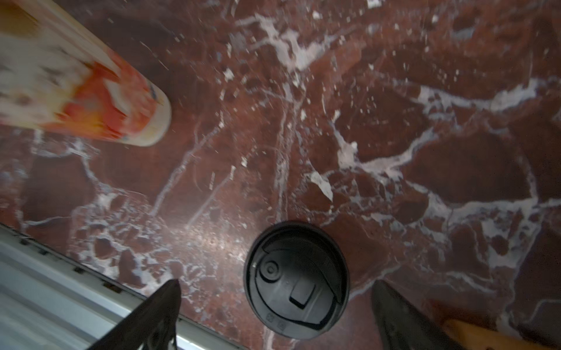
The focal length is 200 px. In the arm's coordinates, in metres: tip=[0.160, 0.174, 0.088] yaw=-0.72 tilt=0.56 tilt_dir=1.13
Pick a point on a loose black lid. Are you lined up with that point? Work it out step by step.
Loose black lid: at (296, 278)
Spot straight below the gripper: (288, 250)
Offset right in the picture ≈ 0.006 m
Offset up in the picture ≈ -0.021 m
Picture right, in the arm's axes = (cos(yaw), sin(yaw)) = (cos(-0.72), sin(-0.72)) = (0.752, -0.659)
Picture up, in the arm's axes = (-sin(yaw), cos(yaw)) = (0.659, 0.752)
Move = offset right · picture right + offset up · picture up = 0.006 · (0.752, -0.659) + (-0.021) · (0.659, 0.752) = (-0.009, -0.020) m
Goal = tip + move = (0.160, 0.174) + (-0.009, -0.020) = (0.151, 0.154) m
Length of the move = √((-0.009)² + (-0.020)²) = 0.022 m
Lined up (within 0.02 m)? 0.022 ≥ 0.02, so no
